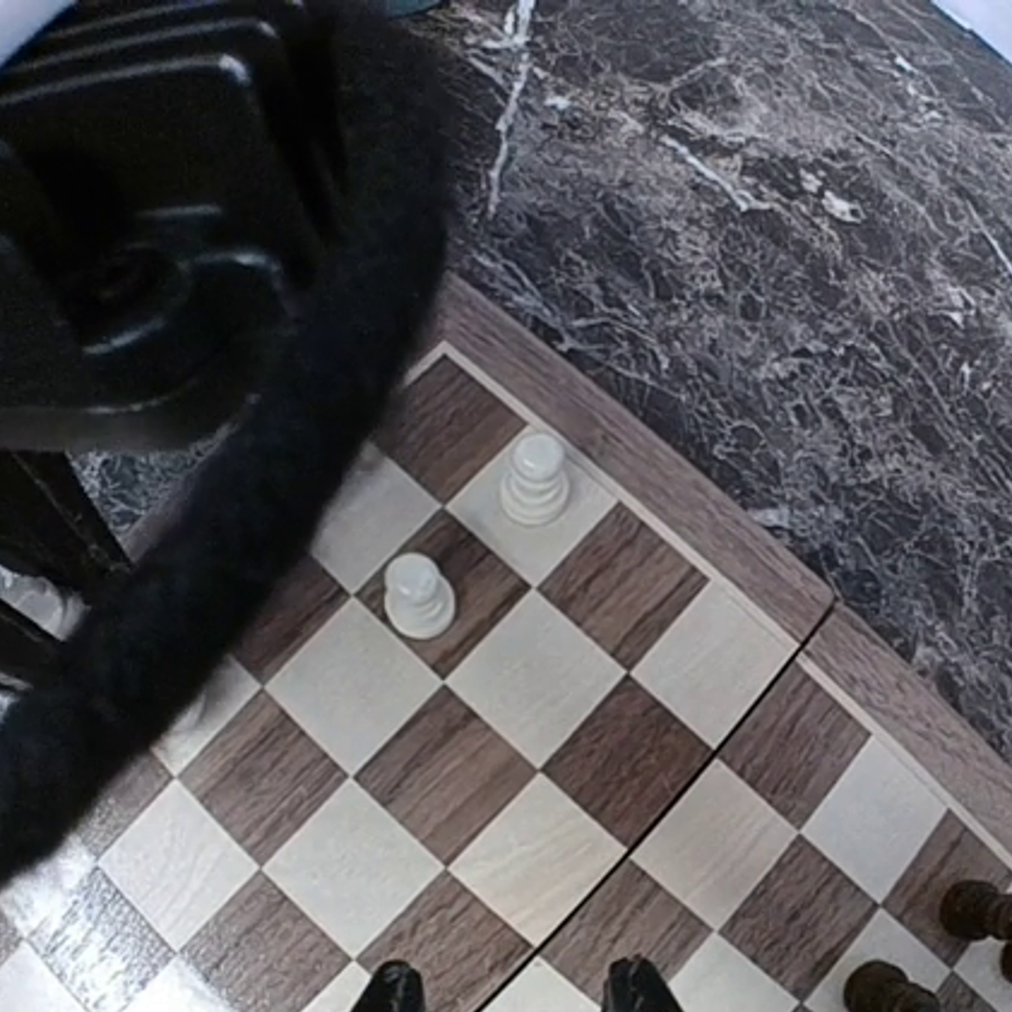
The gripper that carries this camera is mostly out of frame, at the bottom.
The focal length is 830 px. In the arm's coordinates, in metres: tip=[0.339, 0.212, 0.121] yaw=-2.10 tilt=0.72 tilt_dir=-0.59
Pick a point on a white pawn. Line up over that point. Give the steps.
White pawn: pixel (537, 486)
Spot straight below the gripper: (495, 913)
Error right in the image ≈ 0.008 m
Error up in the image ≈ 0.093 m
Image right, in the arm's axes = (cos(yaw), sin(yaw)) = (cos(-2.10), sin(-2.10)) = (-0.505, -0.863)
Image up, in the arm's axes = (-sin(yaw), cos(yaw)) = (0.863, -0.505)
Move = error right × image right + error up × image up = 0.008 × (-0.505, -0.863) + 0.093 × (0.863, -0.505) = (0.076, -0.054) m
Target = tip + move = (0.339, 0.212) + (0.076, -0.054) = (0.415, 0.158) m
Length of the move = √(0.076² + (-0.054)²) = 0.093 m
Lined up before moving (within 0.02 m)? 0.093 ≥ 0.02, so no
